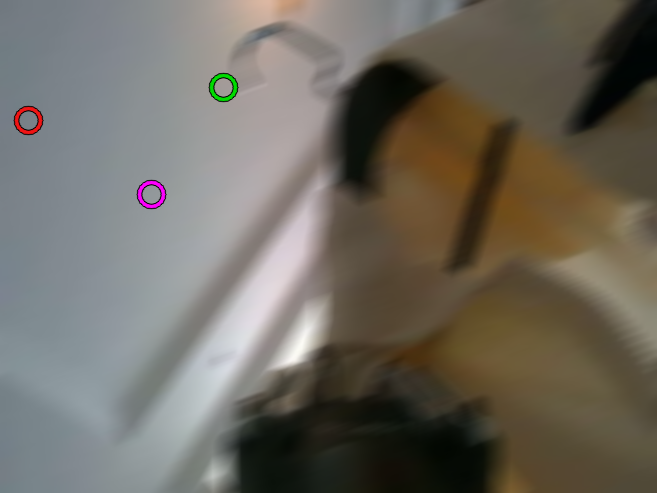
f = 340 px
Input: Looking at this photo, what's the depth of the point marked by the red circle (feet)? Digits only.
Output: 3.9
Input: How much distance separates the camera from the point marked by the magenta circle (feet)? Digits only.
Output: 5.7
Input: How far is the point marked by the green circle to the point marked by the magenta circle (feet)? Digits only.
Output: 2.0
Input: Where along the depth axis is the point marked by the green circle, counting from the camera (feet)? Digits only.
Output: 6.3
